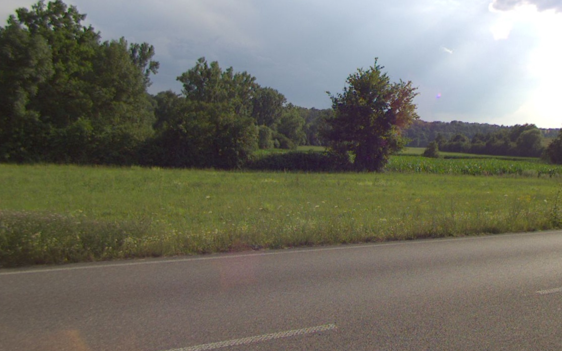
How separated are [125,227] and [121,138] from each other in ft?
103

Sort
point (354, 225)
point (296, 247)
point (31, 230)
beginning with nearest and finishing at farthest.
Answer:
point (31, 230)
point (296, 247)
point (354, 225)

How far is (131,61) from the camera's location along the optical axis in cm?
4367

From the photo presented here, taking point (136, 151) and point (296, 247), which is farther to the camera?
point (136, 151)

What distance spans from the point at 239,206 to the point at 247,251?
201 inches

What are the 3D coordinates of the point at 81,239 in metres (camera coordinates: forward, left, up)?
(8.02, 2.99, -0.94)

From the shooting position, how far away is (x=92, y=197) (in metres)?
13.5

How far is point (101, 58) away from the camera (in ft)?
137

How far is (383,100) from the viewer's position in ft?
133

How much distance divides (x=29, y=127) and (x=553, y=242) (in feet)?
121

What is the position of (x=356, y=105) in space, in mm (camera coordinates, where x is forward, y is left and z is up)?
(40320, -6219, 5590)

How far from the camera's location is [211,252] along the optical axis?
814cm

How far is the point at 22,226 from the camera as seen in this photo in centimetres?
764

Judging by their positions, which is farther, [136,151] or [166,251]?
[136,151]

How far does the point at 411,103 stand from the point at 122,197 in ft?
99.8

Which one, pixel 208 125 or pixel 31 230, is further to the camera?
pixel 208 125

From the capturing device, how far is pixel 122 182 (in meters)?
17.7

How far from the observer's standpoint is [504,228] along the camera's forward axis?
11.1m

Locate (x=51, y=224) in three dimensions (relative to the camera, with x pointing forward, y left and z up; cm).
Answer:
(797, 338, -70)

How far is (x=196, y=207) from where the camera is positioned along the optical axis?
12.5 meters

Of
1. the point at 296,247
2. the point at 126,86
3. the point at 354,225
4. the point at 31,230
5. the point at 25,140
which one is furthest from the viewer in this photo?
the point at 126,86

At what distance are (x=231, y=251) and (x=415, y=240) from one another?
346 cm

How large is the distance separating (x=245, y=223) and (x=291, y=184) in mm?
11078
